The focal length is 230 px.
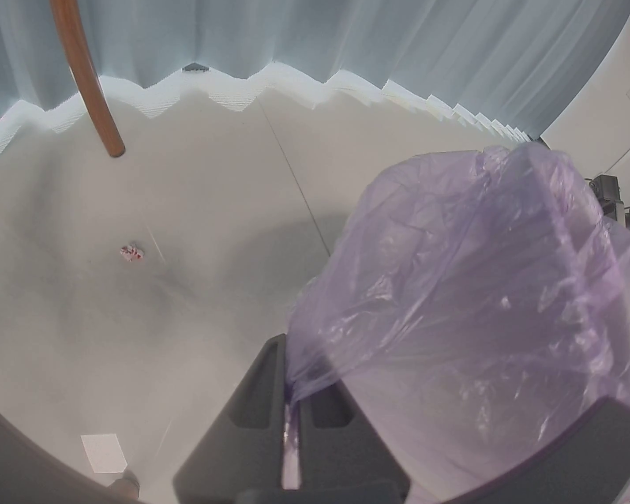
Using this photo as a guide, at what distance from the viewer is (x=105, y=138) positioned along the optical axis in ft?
0.694

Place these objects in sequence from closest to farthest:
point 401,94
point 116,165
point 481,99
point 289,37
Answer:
1. point 116,165
2. point 289,37
3. point 401,94
4. point 481,99

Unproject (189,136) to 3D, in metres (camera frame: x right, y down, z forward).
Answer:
(-0.204, -0.186, 0.307)

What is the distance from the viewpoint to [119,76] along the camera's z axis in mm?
259

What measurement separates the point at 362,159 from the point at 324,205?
0.157m

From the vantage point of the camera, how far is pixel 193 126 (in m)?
0.318

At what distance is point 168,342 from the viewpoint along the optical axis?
20.0 centimetres

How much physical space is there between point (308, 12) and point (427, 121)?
491mm

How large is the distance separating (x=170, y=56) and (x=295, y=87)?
0.294 metres

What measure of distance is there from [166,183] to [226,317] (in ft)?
0.652

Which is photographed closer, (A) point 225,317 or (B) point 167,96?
(A) point 225,317

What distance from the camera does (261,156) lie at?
0.338 meters

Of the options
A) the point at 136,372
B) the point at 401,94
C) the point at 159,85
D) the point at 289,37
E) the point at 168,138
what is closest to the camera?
the point at 136,372

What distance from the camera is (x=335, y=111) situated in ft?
1.535

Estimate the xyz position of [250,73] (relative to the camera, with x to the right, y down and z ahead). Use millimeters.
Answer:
(-122, -355, 361)

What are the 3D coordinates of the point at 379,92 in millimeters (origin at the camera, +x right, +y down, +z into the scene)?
(213, -481, 593)

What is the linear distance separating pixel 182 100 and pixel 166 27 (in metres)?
0.145

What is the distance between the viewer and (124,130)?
26.7cm

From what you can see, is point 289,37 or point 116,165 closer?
point 116,165

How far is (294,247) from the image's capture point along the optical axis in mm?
294

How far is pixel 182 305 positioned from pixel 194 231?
90mm

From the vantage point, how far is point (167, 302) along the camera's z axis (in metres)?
0.214
